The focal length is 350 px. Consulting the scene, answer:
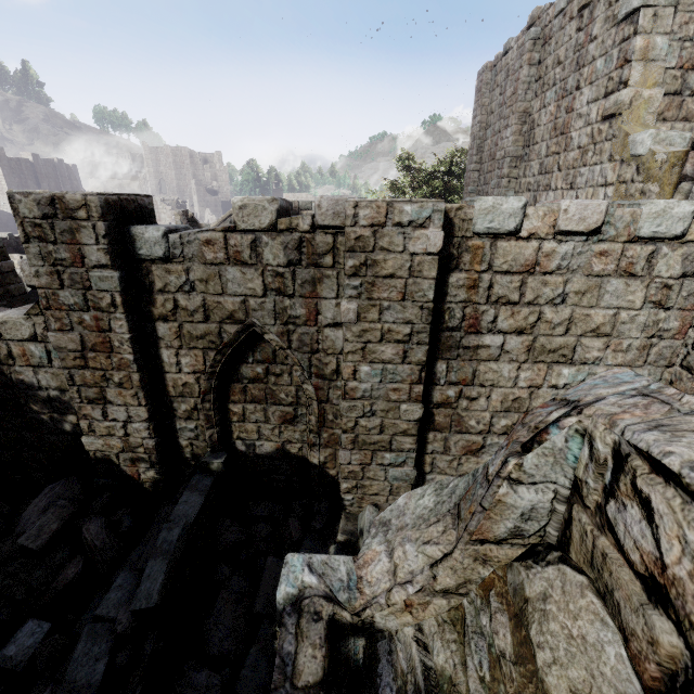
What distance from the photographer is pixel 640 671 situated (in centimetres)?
87

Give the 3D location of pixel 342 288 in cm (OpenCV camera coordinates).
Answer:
(-7, -89, 532)

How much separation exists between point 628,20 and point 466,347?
8.28 m

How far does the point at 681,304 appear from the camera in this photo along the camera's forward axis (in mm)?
5168

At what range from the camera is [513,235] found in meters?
4.91

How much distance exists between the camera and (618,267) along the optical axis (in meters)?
5.01

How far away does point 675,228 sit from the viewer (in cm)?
474

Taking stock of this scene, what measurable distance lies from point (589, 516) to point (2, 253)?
19140mm

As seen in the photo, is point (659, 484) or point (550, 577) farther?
point (550, 577)

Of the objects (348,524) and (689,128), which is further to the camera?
(689,128)

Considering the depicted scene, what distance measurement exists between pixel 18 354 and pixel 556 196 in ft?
42.8

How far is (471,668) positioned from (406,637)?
0.33m

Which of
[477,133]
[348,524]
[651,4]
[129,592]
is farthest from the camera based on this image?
[477,133]

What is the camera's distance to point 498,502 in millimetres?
1225

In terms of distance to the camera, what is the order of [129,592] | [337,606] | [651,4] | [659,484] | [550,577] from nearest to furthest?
1. [659,484]
2. [550,577]
3. [337,606]
4. [129,592]
5. [651,4]

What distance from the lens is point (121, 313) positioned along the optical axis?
17.4ft

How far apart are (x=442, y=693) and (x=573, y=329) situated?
213 inches

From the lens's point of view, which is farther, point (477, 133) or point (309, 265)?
point (477, 133)

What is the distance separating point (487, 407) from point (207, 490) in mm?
5024

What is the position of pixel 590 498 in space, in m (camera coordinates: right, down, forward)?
(0.74, 0.46, 1.06)

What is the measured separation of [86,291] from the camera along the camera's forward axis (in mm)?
5184

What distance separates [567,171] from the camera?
9.39m

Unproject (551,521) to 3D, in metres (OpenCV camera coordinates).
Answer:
(0.73, 0.62, 1.24)
